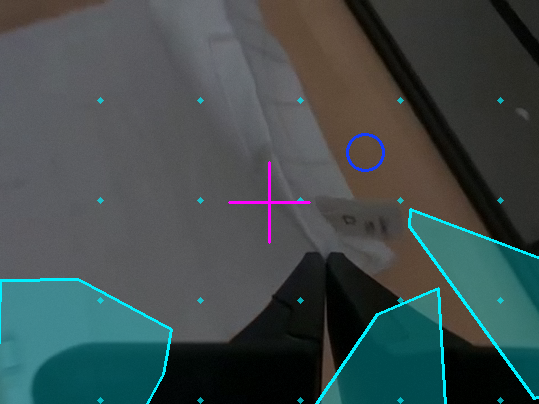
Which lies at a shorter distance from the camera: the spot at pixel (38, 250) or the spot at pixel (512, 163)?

spot at pixel (38, 250)

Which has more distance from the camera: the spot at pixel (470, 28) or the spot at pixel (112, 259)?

spot at pixel (470, 28)

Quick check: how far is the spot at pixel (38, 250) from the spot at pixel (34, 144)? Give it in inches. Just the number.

5.1

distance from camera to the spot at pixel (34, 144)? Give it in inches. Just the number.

17.8

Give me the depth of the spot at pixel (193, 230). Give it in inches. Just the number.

16.5

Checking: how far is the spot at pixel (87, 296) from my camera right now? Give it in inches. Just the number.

15.8

